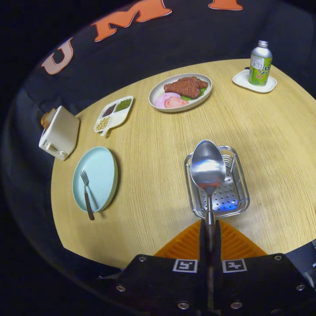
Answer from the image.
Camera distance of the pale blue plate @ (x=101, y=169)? I'd estimate 0.409 m.
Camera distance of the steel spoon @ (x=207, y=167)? I'd estimate 0.141 m.
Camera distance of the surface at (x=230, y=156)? I'd estimate 0.265 m.
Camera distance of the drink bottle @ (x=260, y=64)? I'd estimate 0.231 m.
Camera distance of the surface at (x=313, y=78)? I'd estimate 0.271 m.
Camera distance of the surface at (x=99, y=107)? I'd estimate 0.649 m.
